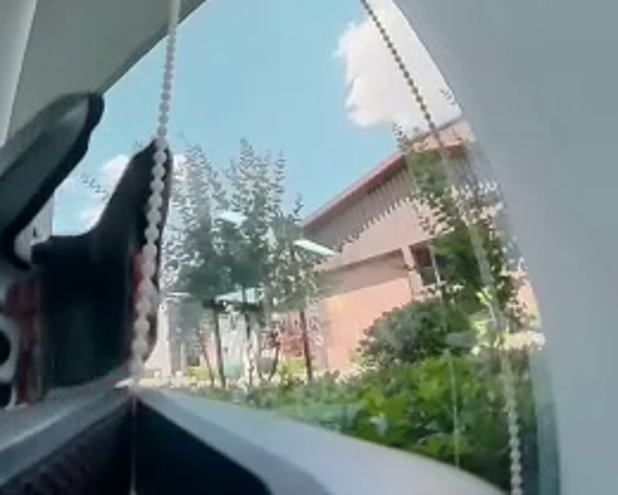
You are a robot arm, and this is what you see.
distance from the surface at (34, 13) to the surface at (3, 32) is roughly seventeen centimetres
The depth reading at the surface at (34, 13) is seventy-five centimetres.
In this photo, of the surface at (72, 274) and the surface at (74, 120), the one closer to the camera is the surface at (74, 120).
